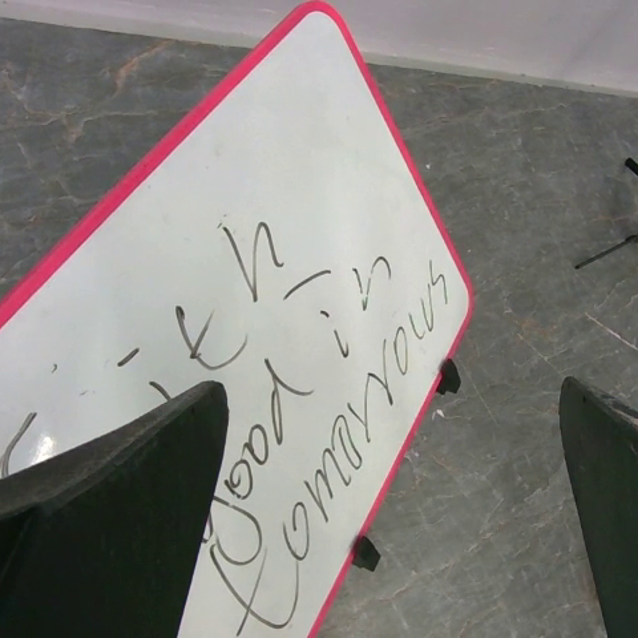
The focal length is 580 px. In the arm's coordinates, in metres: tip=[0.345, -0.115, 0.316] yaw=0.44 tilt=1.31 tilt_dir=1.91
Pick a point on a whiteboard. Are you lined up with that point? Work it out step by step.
Whiteboard: pixel (258, 269)
Where the gripper would land if lowered vertically: (271, 492)
Error right in the image ~ -0.024 m
Error up in the image ~ 0.108 m
Image right, in the arm's axes = (cos(yaw), sin(yaw)) = (cos(0.44), sin(0.44)) = (0.905, 0.426)
Image up, in the arm's axes = (-sin(yaw), cos(yaw)) = (-0.426, 0.905)
Move = error right * image right + error up * image up = -0.024 * (0.905, 0.426) + 0.108 * (-0.426, 0.905) = (-0.068, 0.088) m
Goal = tip + move = (0.345, -0.115) + (-0.068, 0.088) = (0.277, -0.027) m
Distance to move = sqrt((-0.068)**2 + 0.088**2) = 0.111 m
Lined up (within 0.02 m)? 0.111 >= 0.02, so no
